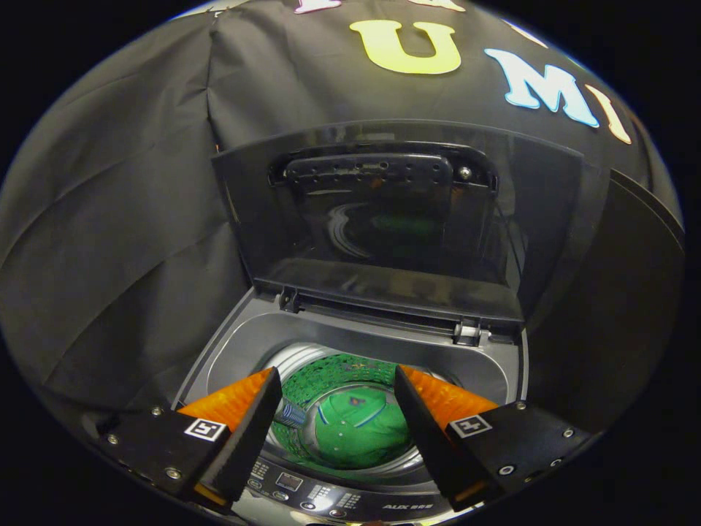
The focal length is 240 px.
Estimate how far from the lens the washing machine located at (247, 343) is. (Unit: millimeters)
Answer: About 247 mm.
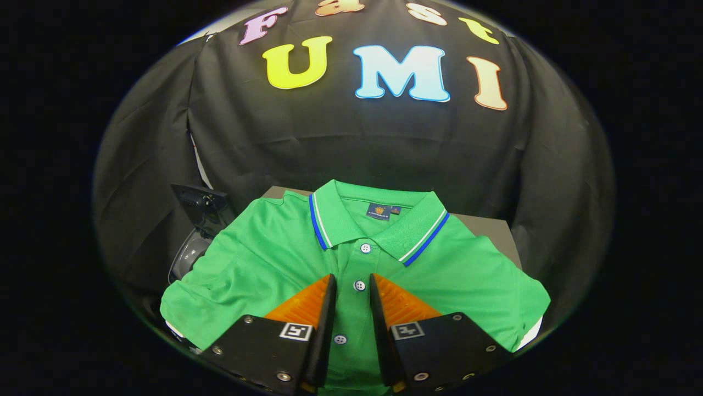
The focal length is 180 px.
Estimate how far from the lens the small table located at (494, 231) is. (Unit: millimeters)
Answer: About 171 mm.
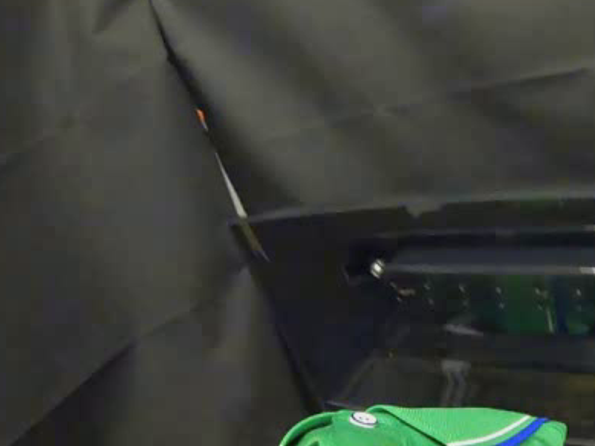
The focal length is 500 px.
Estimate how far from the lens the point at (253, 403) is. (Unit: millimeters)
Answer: About 776 mm.
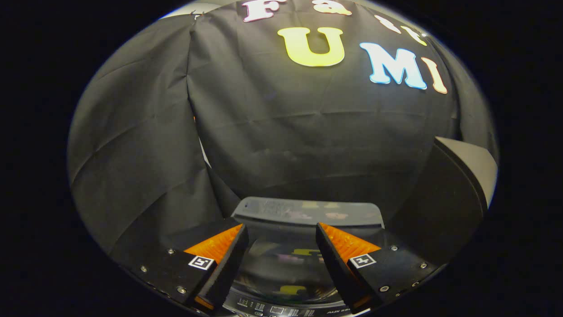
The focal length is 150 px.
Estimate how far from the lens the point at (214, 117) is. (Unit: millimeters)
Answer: About 613 mm.
